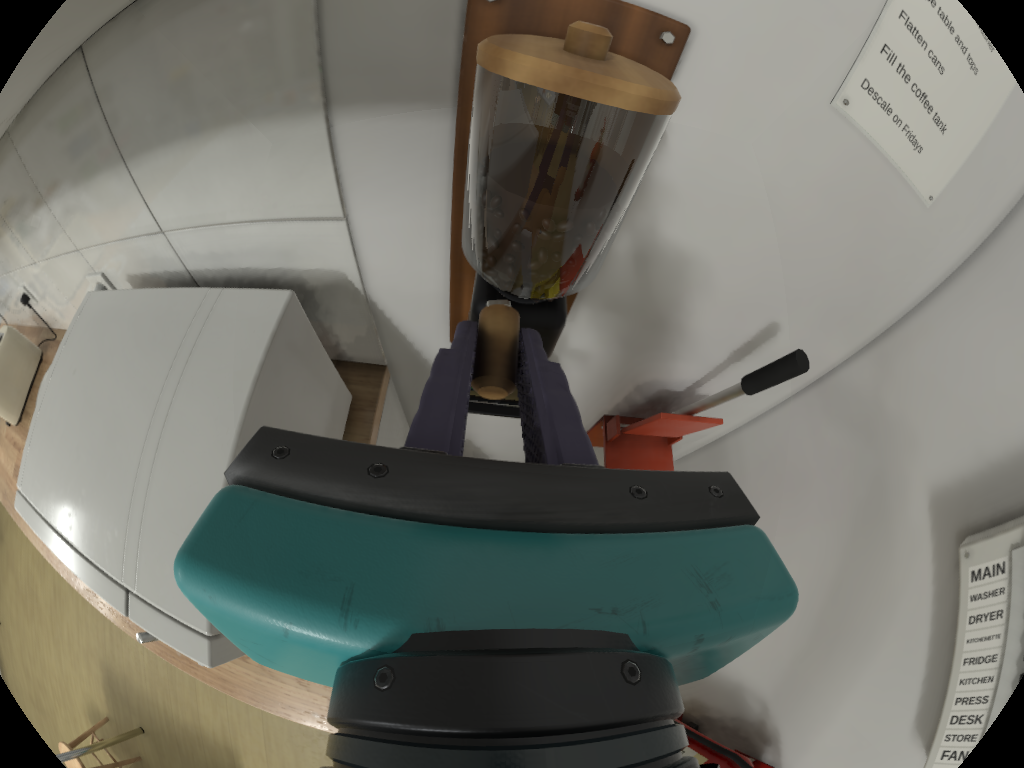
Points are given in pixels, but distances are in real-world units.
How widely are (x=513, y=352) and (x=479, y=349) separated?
1.8cm

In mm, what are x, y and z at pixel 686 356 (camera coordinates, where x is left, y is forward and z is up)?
(-266, 497, 42)

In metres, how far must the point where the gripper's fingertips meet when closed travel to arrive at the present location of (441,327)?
0.285

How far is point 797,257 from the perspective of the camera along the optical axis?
29.1 centimetres

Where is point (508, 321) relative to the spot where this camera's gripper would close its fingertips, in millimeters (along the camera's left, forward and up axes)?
(-7, -13, 11)

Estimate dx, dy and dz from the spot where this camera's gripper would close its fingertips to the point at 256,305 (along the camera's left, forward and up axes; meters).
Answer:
(0.242, 0.073, 0.053)

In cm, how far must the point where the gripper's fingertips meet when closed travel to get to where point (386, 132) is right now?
20.2

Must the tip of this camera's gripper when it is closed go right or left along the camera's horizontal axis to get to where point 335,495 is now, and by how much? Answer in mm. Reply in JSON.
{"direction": "left", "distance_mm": 25}

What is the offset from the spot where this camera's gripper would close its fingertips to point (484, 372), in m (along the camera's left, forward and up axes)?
(0.005, -0.028, -0.018)

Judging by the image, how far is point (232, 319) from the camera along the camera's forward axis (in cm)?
27.0

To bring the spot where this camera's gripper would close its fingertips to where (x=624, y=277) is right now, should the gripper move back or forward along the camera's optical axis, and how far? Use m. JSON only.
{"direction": "forward", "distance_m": 0.159}

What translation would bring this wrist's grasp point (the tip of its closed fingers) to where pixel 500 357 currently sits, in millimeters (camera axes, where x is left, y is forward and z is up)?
(-3, -24, -10)

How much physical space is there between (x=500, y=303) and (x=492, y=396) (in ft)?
0.178

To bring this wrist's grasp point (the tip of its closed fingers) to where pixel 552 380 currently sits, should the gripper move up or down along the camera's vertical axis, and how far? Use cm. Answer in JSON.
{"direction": "down", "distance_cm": 2.2}

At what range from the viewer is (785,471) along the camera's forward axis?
0.575 meters

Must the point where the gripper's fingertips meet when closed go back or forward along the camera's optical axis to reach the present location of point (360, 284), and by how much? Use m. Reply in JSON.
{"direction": "forward", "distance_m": 0.181}

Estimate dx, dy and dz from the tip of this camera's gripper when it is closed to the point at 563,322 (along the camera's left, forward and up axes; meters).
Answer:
(-0.050, 0.073, 0.026)

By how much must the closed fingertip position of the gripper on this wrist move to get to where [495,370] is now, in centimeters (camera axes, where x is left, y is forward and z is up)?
(-0.1, -2.8, -1.7)

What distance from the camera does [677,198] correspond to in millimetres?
265

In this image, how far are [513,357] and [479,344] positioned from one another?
0.065 feet
